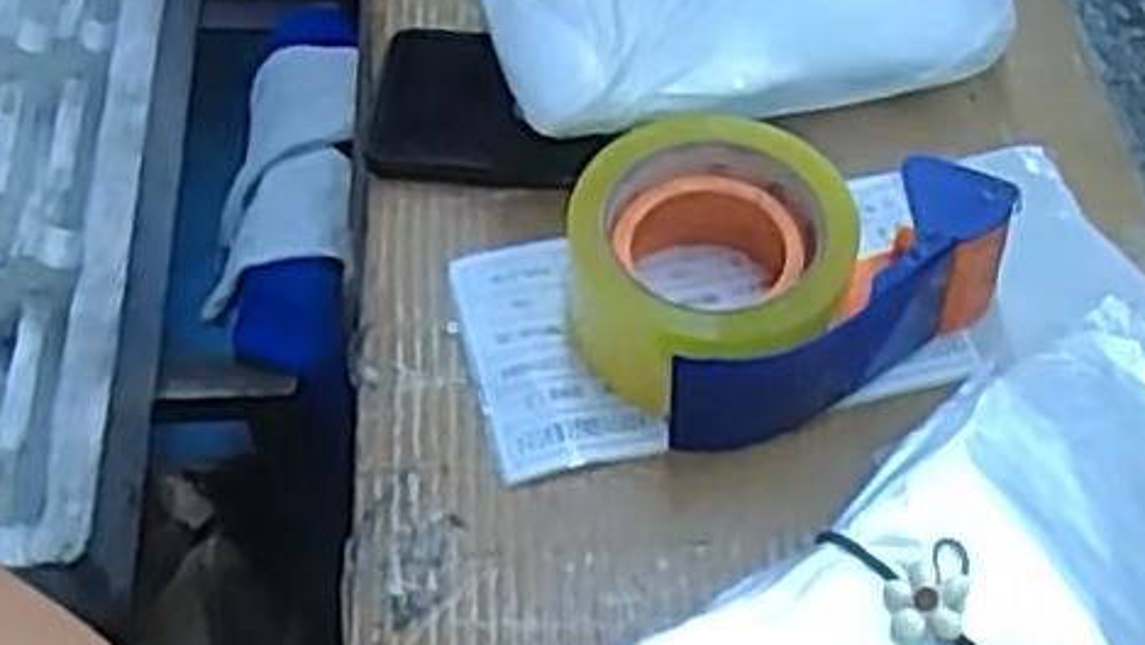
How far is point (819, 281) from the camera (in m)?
0.532
